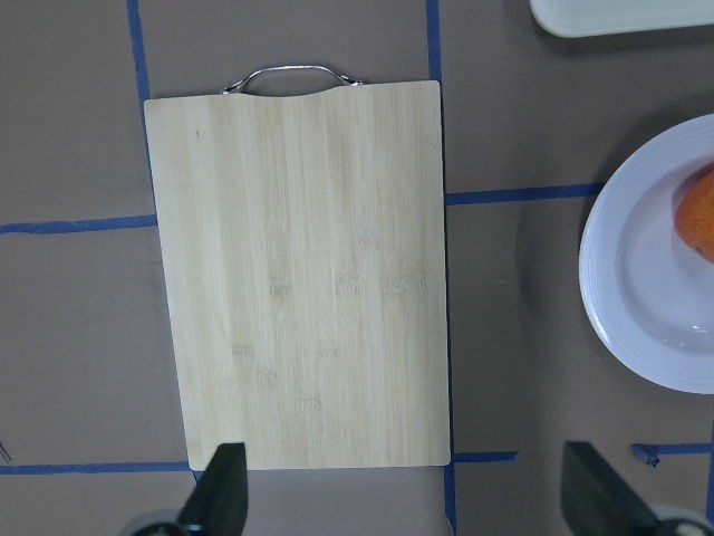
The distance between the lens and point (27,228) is 0.46 meters.
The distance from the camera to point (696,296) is 0.43 meters.
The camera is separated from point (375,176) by 0.43 meters.
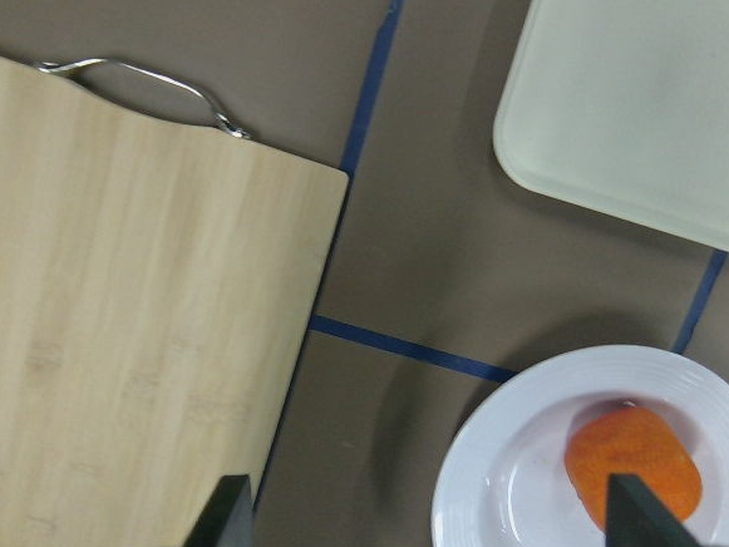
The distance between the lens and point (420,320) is 0.38 meters.
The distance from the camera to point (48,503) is 0.38 meters.
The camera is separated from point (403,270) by 0.37 meters.
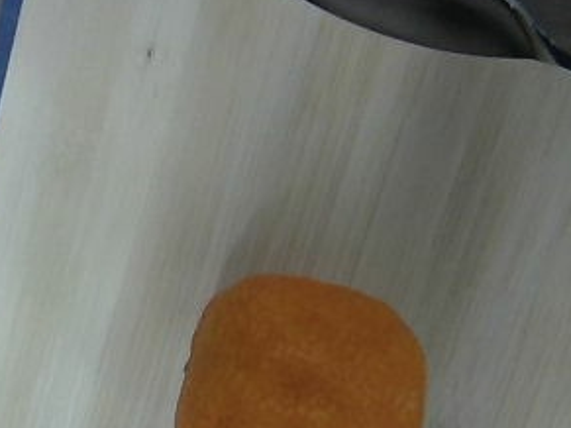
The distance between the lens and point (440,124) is 0.30 meters.
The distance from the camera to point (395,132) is 0.30 meters.
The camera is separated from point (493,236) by 0.30 meters.
